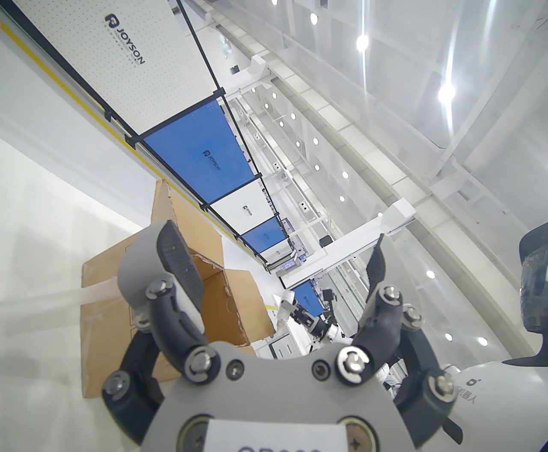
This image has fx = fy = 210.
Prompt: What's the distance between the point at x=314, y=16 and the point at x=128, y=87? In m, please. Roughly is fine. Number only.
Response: 5.0

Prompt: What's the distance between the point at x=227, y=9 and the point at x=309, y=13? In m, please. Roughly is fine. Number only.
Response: 4.3

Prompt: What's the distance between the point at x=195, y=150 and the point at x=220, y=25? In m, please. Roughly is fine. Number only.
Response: 7.4

